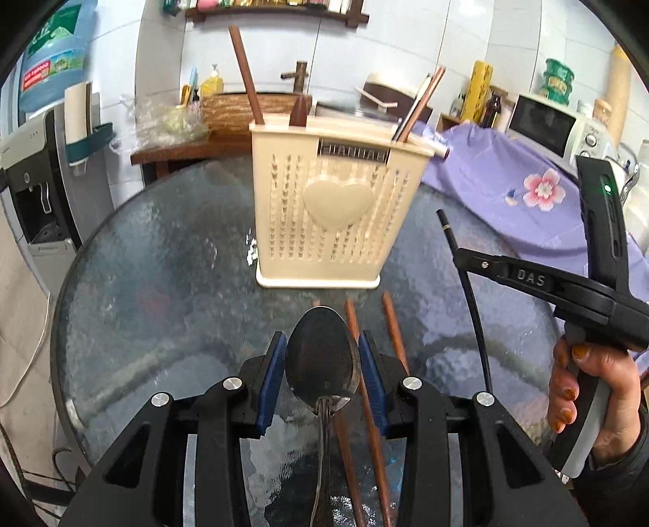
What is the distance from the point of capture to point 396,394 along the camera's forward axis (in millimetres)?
75

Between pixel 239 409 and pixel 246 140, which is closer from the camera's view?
pixel 239 409

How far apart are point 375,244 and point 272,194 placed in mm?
104

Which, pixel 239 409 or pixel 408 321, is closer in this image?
pixel 239 409

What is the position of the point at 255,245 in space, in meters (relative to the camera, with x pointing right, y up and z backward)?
(-0.084, 0.034, -0.297)

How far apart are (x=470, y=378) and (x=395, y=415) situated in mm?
189

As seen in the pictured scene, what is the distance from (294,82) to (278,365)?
1075 millimetres

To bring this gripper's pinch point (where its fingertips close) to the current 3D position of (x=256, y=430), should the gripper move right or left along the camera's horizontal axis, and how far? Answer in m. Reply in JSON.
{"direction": "left", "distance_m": 0.021}

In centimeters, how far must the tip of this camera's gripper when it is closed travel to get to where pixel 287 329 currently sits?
9.4

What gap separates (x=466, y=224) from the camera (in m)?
0.450

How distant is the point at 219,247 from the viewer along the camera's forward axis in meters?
0.284

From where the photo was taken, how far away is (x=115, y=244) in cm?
25.8

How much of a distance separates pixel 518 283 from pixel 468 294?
0.076 m

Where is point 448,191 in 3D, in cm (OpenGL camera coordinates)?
(38.2, 24.9, -67.1)

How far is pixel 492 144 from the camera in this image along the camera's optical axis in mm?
715

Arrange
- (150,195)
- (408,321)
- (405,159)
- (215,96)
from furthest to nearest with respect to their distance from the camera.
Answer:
(215,96), (150,195), (408,321), (405,159)

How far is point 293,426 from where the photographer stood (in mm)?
155

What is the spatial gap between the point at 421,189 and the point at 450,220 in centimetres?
13.6

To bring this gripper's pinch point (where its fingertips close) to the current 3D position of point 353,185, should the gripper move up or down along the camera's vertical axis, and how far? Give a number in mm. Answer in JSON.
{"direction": "up", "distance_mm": 101}

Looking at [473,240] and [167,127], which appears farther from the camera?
[167,127]

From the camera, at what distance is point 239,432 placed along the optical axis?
0.064 metres

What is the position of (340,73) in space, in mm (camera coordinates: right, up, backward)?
(71, 880, -839)

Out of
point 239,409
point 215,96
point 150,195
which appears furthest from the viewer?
point 215,96

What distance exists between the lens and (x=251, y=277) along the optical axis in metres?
0.256

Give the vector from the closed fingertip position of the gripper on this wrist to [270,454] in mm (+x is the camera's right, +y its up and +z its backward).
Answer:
(-37, -91, -5)

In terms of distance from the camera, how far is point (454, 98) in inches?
36.91

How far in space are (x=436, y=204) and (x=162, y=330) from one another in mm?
536
